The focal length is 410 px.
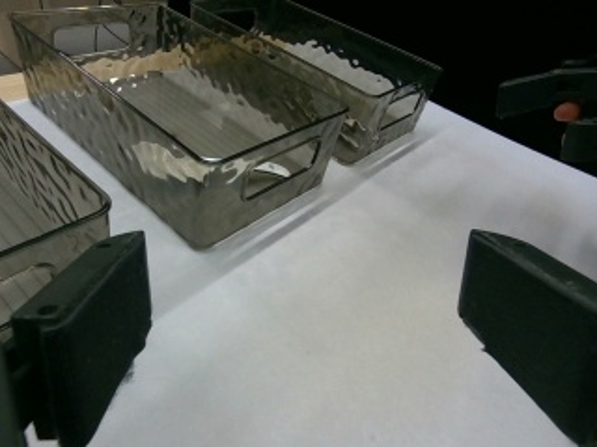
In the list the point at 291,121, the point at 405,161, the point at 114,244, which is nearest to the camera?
the point at 114,244

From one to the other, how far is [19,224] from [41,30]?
0.203m

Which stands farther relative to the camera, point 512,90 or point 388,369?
point 512,90

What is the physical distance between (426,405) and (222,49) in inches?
13.79

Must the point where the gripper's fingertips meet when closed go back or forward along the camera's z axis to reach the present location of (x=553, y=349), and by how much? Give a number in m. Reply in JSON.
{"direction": "back", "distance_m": 0.045}

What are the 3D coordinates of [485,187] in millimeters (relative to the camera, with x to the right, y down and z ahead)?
(199, -39, 442)

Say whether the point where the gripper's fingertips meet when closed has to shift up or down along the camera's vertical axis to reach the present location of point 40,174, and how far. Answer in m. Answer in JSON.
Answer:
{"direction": "up", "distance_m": 0.037}

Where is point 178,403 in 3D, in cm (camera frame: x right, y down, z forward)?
(-6.2, 9.2, 20.3)

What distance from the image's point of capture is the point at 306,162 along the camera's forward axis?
361 mm

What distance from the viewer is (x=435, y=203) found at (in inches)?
15.56

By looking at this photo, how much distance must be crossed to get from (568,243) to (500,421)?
23.1cm

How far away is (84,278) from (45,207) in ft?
0.726

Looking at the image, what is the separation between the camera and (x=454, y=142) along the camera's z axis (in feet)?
1.660

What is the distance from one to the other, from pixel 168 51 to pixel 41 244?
1.130 feet

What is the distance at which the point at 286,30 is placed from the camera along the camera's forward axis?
565mm

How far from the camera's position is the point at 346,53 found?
52.2cm

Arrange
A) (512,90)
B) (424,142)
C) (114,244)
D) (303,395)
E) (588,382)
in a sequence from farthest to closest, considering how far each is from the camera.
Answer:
(424,142) → (512,90) → (303,395) → (114,244) → (588,382)

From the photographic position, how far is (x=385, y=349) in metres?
0.258

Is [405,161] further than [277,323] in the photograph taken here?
Yes

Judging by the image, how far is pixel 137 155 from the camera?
10.89 inches

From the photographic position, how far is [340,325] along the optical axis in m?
0.263

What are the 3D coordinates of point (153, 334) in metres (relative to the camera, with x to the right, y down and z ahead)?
(-0.083, 0.064, 0.227)

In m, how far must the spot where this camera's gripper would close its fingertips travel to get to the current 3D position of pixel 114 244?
0.051

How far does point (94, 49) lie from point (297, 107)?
0.223 meters

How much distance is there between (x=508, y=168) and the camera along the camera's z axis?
0.489 meters

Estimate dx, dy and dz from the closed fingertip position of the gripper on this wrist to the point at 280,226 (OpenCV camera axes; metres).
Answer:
(-0.017, -0.005, 0.206)
